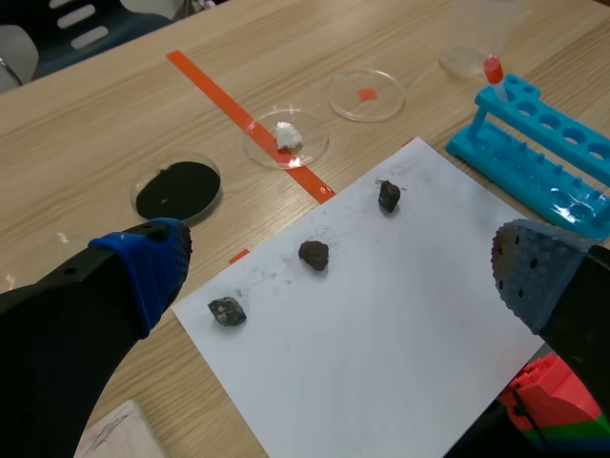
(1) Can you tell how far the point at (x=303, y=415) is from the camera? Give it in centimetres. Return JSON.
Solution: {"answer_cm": 26.1}
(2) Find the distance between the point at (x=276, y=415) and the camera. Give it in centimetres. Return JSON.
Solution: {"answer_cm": 26.1}
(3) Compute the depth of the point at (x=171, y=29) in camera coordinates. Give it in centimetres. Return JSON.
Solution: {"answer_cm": 52.6}
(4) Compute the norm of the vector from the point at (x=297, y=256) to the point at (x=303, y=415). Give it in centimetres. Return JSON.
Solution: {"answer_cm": 12.7}
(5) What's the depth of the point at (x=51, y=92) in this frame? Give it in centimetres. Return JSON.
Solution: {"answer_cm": 45.7}
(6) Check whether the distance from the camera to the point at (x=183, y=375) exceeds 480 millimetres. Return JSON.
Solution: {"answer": false}
